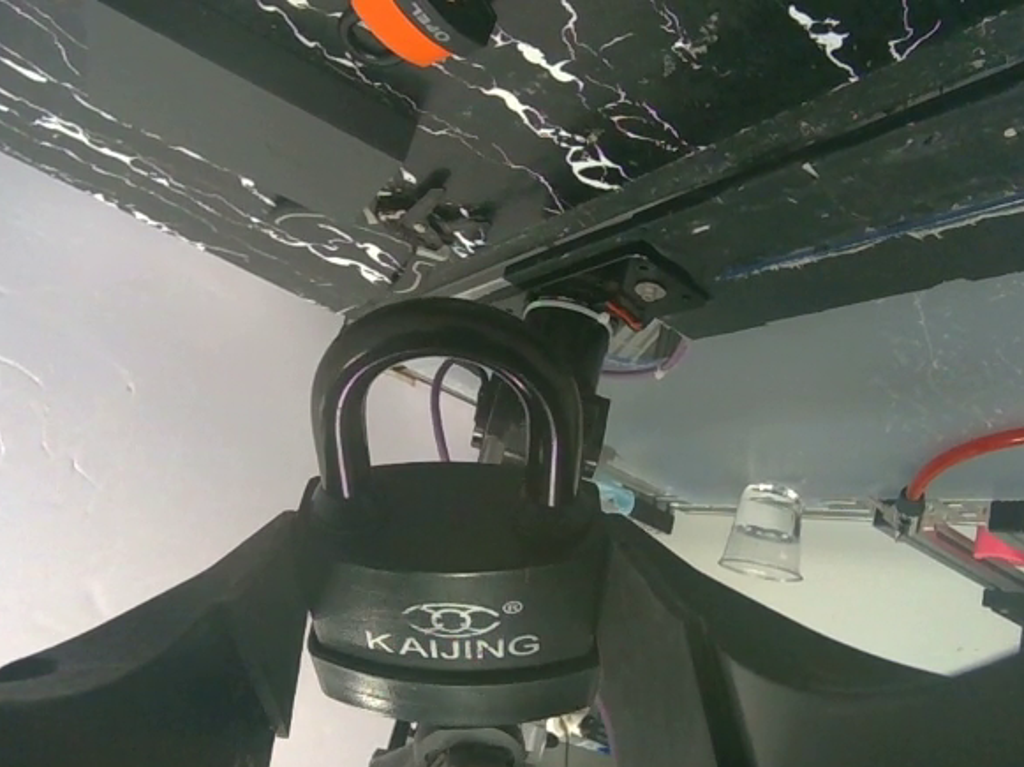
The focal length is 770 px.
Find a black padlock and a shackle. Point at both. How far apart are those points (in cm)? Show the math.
Black padlock: at (455, 547), depth ≈ 12.1 cm
Shackle: at (460, 330), depth ≈ 10.5 cm
Offset across the image ≈ 3.2 cm
Depth offset = 12.1 - 10.5 = 1.6 cm
Straight-line distance = √(offset across the image² + depth offset²) = √(3.2² + 1.6²) = 3.6 cm
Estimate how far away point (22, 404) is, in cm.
63.3
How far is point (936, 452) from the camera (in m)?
0.623
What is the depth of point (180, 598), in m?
0.099
